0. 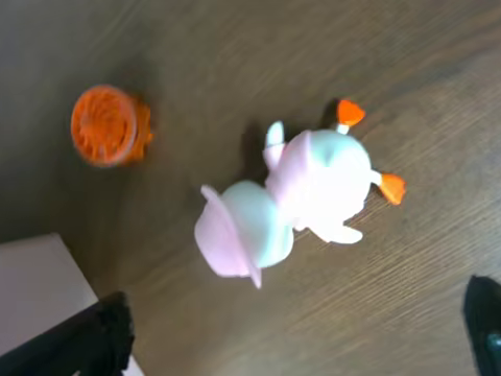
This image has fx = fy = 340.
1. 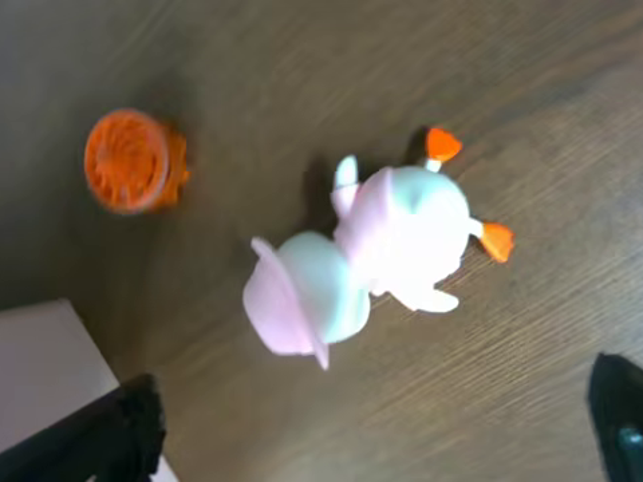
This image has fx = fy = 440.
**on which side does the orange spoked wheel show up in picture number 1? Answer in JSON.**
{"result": "left"}

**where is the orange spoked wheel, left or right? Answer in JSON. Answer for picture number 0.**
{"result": "left"}

